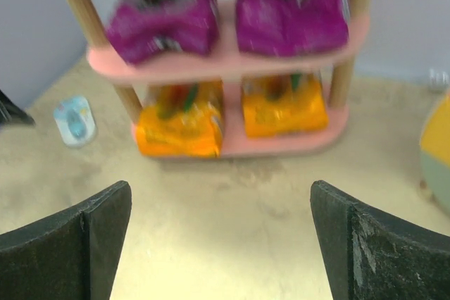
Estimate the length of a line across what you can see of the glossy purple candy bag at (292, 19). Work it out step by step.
Real size ≈ 12.2 cm
Edges: (236, 19), (347, 19)
Apparent size = 347 - 236 = 111 px
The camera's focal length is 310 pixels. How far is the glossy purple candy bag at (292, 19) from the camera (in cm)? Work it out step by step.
Distance = focal length · real size / apparent size = 310 · 12.2 / 111 = 34.1 cm
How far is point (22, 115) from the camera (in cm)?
46.2
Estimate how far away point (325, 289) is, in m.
0.379
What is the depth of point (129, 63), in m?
0.391
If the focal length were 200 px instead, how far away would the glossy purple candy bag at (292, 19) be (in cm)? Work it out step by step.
Distance = focal length · real size / apparent size = 200 · 12.2 / 111 = 22.0 cm
